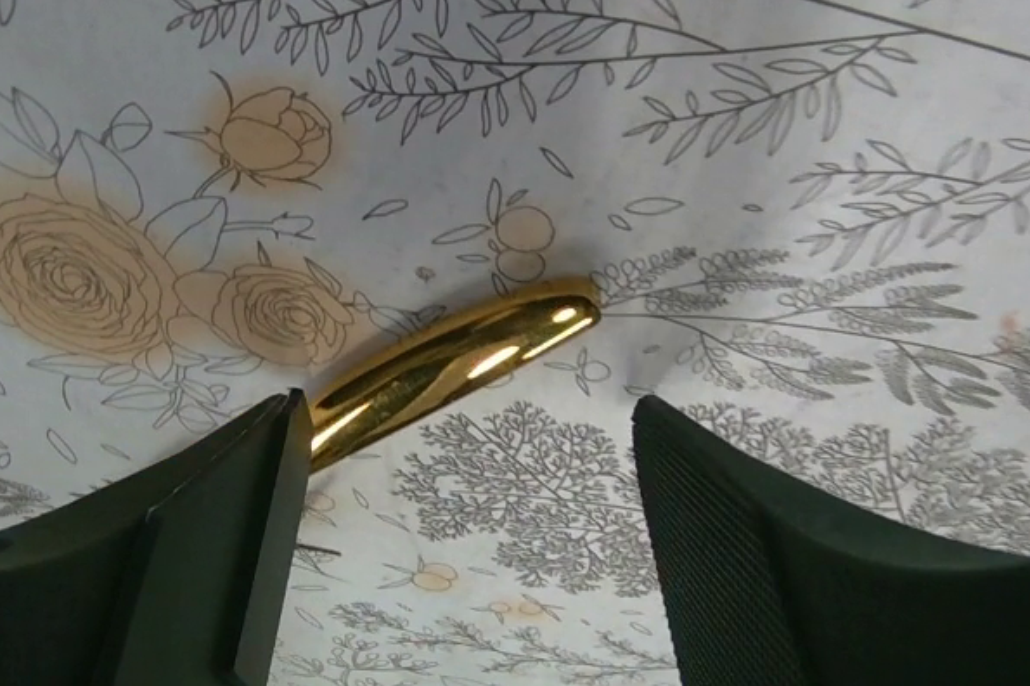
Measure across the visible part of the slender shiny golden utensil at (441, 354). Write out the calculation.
Real size: about 1.5 cm
Edge pixels: (428, 329), (462, 395)
Size in pixels = sqrt((462 - 428)^2 + (395 - 329)^2) = 74 px
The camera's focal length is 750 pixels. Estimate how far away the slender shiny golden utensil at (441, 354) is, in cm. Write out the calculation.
Distance = focal length * real size / size in pixels = 750 * 1.5 / 74 = 15.2 cm
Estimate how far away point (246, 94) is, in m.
0.117
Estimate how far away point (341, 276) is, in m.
0.139
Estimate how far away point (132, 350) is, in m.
0.157
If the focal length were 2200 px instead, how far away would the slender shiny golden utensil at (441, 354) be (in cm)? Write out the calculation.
Distance = focal length * real size / size in pixels = 2200 * 1.5 / 74 = 44.6 cm
